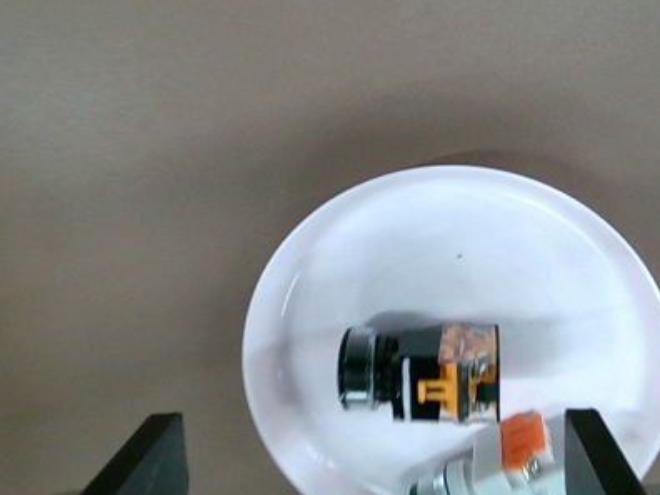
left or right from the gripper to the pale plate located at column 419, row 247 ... right
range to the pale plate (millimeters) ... 280
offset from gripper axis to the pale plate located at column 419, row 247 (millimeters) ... right: 13, up: 20
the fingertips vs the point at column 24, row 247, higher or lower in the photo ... lower
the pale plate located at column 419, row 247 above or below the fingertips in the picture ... above
